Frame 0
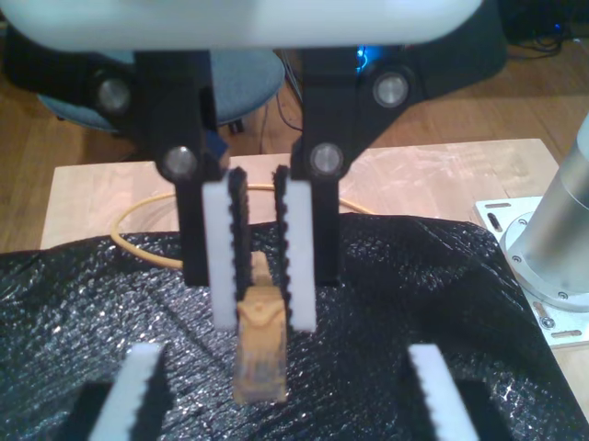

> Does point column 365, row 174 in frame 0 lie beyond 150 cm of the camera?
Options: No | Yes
No
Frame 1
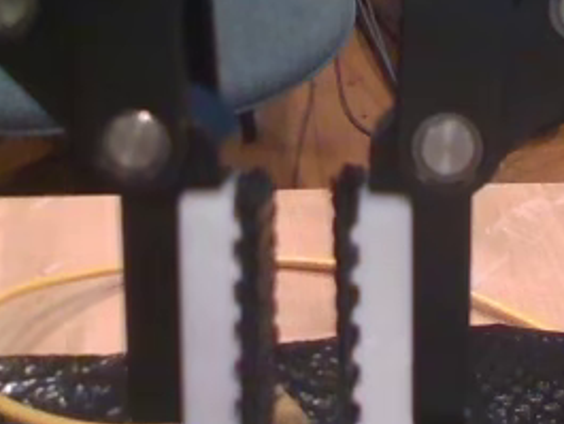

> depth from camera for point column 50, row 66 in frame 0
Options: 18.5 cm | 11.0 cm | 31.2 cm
11.0 cm
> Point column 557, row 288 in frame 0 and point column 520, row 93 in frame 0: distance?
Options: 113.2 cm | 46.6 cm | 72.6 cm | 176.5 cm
176.5 cm
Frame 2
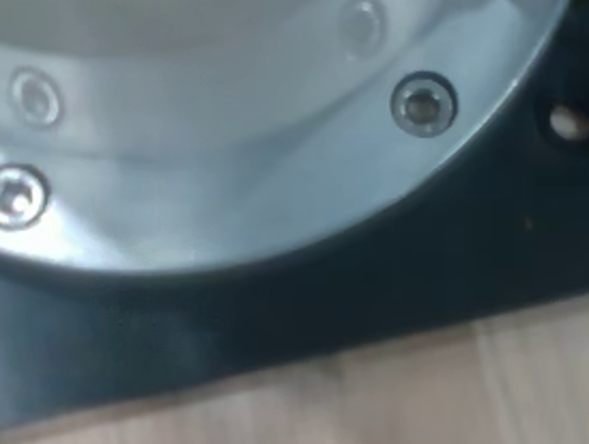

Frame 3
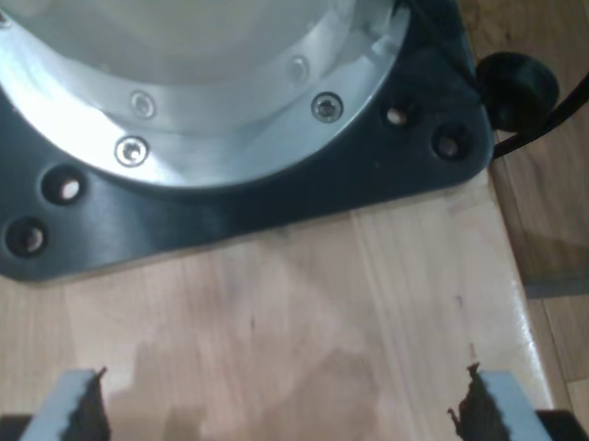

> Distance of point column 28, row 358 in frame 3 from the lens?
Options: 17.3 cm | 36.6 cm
17.3 cm
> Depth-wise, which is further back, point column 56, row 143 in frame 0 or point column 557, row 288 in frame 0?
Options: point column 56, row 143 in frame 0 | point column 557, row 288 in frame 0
point column 56, row 143 in frame 0
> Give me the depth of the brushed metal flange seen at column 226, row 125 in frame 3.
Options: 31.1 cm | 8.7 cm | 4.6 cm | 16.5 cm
16.5 cm
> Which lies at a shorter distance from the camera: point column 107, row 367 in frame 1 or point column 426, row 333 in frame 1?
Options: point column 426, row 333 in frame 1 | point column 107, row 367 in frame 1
point column 426, row 333 in frame 1
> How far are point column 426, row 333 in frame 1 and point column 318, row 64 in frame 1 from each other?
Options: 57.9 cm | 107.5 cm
107.5 cm
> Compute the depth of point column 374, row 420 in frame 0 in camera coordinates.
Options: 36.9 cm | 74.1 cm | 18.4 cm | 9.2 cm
36.9 cm
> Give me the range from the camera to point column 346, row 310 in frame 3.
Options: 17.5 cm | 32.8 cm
17.5 cm
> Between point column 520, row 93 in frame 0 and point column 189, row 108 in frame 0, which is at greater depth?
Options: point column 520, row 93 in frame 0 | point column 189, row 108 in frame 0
point column 520, row 93 in frame 0
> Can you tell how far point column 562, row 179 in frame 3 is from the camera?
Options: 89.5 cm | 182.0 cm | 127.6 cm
89.5 cm
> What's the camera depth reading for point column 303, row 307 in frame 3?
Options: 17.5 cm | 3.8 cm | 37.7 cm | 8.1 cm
17.5 cm
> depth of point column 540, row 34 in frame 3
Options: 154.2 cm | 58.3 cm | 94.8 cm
94.8 cm
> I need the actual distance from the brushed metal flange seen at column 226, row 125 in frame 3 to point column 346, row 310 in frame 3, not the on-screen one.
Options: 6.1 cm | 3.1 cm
6.1 cm
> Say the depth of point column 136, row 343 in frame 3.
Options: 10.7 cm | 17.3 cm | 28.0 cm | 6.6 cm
17.3 cm
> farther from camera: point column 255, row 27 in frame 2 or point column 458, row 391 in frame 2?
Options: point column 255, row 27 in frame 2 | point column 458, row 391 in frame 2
point column 458, row 391 in frame 2
